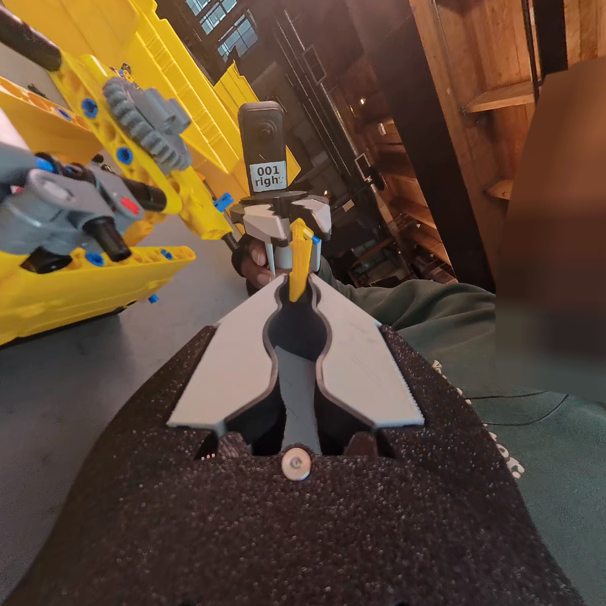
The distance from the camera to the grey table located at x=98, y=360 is 133 millimeters.
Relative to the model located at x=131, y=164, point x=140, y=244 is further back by 132 millimeters.
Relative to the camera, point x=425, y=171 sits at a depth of 3906 millimeters.
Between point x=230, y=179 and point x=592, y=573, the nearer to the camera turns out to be point x=592, y=573.
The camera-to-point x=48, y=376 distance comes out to 111 millimeters.
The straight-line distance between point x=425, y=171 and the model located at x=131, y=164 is 4727 millimeters.
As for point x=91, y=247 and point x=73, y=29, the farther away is point x=73, y=29.
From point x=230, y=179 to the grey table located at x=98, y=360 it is 388 millimeters.
